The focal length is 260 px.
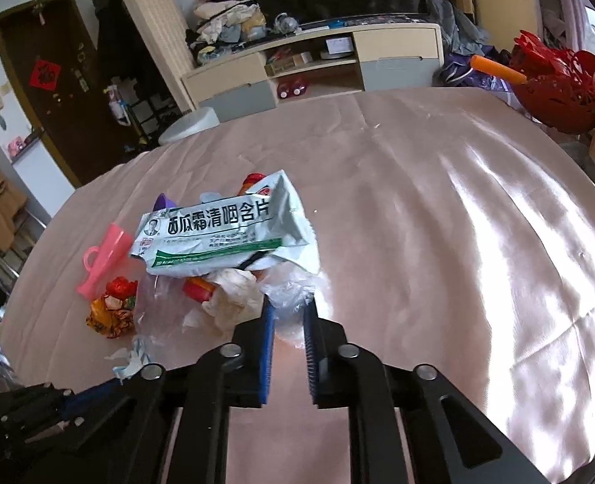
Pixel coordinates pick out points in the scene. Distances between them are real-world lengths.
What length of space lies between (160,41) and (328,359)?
1.659 m

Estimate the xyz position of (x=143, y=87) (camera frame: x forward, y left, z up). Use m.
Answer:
(1.483, 1.199, 1.219)

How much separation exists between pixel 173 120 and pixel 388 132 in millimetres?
1984

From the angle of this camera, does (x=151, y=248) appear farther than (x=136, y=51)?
No

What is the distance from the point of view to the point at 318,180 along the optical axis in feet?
0.780

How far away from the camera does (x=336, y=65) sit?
114.2cm

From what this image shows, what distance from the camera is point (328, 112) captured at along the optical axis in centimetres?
34.1

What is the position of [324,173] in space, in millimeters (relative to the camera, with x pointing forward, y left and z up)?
(243, -26, 67)

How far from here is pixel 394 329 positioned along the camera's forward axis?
13.1 cm

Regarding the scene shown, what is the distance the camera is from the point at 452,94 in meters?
0.310

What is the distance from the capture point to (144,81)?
1.441m

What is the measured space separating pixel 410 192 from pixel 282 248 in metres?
0.131

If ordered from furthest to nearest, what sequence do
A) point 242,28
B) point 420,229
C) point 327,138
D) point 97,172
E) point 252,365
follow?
point 97,172, point 242,28, point 327,138, point 420,229, point 252,365

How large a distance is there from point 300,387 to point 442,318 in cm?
8.9

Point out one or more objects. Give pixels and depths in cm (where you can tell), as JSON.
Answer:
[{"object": "clear plastic bag", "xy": [288, 289]}, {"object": "silver-green lozenge packet", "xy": [224, 232], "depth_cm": 14.0}, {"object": "red-orange wrapper", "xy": [198, 289], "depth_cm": 14.2}]

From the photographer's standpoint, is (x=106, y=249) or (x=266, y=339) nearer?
(x=266, y=339)

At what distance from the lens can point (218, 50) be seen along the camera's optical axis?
1206 mm

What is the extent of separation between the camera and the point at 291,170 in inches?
10.26
